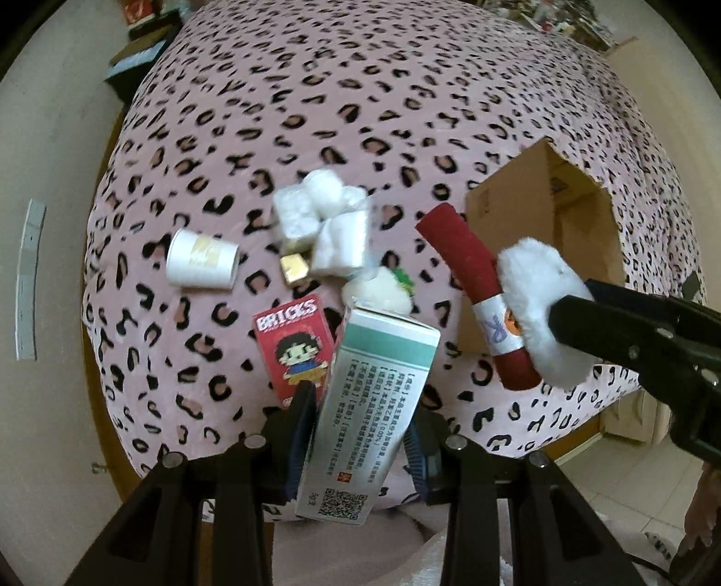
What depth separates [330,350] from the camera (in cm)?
29.0

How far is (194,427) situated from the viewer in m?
0.295

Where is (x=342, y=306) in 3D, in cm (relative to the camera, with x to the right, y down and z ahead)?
(-2.2, 1.6, 33.6)

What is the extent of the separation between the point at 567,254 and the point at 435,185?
21.6 cm

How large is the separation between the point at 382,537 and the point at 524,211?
1.414 feet

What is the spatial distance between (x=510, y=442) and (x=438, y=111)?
546 millimetres

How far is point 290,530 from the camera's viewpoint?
300mm

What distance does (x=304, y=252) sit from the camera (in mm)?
333

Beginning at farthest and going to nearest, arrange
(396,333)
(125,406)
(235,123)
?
1. (235,123)
2. (125,406)
3. (396,333)

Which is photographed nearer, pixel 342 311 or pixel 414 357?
pixel 414 357

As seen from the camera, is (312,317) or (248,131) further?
(248,131)

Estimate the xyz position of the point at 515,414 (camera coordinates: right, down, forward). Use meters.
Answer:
(0.227, 0.174, 0.340)

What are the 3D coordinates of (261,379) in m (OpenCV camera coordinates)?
(-0.120, 0.103, 0.316)

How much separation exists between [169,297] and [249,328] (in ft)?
0.408

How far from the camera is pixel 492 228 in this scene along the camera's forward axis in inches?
12.10

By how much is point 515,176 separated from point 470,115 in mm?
237

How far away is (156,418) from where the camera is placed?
0.288 meters

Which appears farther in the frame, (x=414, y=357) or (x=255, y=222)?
(x=255, y=222)

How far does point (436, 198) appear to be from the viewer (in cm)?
36.7

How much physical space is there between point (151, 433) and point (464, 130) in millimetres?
685

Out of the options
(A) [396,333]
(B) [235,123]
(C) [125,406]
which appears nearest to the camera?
(A) [396,333]

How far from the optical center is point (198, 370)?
307mm

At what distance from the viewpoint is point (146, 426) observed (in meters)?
0.284
